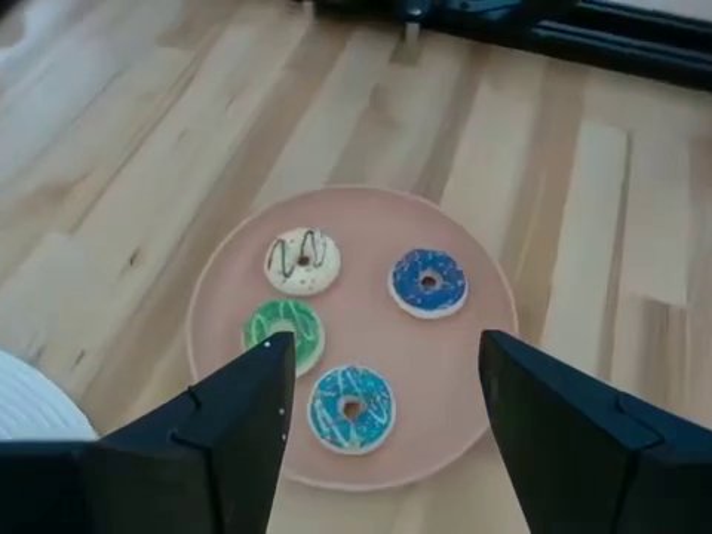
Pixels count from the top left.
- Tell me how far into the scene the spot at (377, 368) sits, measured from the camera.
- The depth of the spot at (377, 368) is 29.2 centimeters.
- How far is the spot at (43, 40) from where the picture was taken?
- The estimated depth of the spot at (43, 40) from the camera is 45.6 centimeters.
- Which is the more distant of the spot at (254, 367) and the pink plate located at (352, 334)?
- Given the spot at (254, 367) and the pink plate located at (352, 334), the farther one from the lens is the pink plate located at (352, 334).
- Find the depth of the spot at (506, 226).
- Measured from the camera, the spot at (506, 226) is 35.3 centimeters away.
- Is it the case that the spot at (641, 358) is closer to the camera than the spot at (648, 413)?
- no
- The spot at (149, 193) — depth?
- As far as I can tell, the spot at (149, 193) is 36.5 centimeters from the camera.
